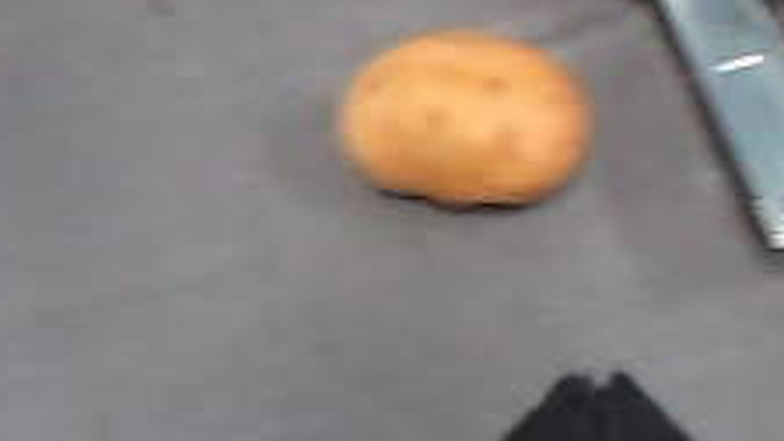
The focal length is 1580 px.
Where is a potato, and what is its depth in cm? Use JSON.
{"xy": [467, 124], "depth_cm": 56.8}
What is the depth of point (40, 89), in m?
0.67
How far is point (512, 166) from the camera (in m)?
0.57
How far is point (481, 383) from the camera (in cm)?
55.0
